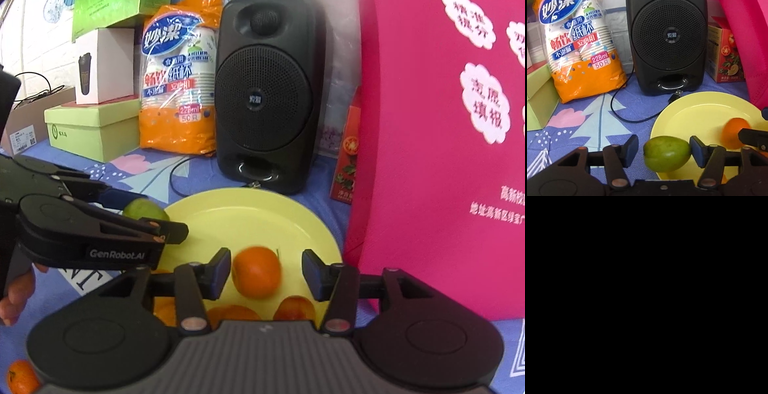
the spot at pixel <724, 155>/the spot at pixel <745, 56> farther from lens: The spot at pixel <745, 56>
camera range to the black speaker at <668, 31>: 206 millimetres
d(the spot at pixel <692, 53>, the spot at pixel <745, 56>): 89 millimetres
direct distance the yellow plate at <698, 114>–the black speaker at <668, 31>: 133 millimetres
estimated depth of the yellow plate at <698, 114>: 222 millimetres
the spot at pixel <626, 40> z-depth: 329 millimetres
